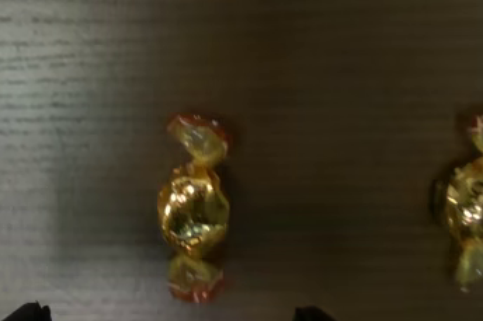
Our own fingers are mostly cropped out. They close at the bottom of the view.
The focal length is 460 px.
### If we only count the gripper's forward direction, how far is the gold candy seen at (194, 208) from the fingertips? Use millimetres. Use a full sentence.
The forward offset of the gold candy seen at (194, 208) from the gripper's fingertips along the gripper's axis is 35 mm.

### From the wrist cam's point of view, where is the gold candy seen at (194, 208) relative to the gripper's aim, horizontally and vertically? Use millimetres. Use a full sentence.
In the wrist camera view, aligning the jaws with the gold candy seen at (194, 208) takes a move of 4 mm to the right and 3 mm up.

